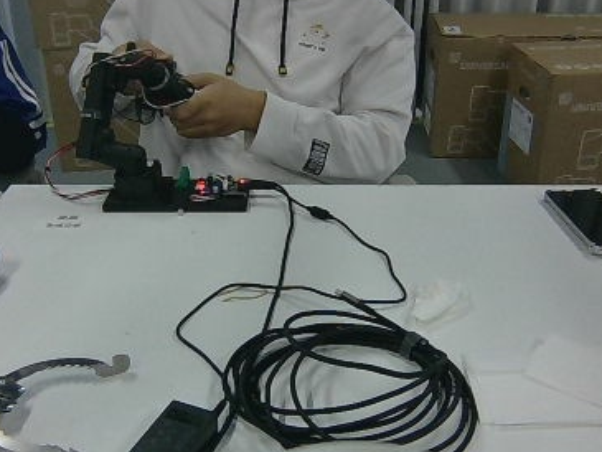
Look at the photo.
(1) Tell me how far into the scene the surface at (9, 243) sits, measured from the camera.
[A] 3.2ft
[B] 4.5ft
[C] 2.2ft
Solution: A
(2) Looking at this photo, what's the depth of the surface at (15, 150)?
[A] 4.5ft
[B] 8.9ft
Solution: A
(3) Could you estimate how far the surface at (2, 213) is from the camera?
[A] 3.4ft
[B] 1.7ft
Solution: A
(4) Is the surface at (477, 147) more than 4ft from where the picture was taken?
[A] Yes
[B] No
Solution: A
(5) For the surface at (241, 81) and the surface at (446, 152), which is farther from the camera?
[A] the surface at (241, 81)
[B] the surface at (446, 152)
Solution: B
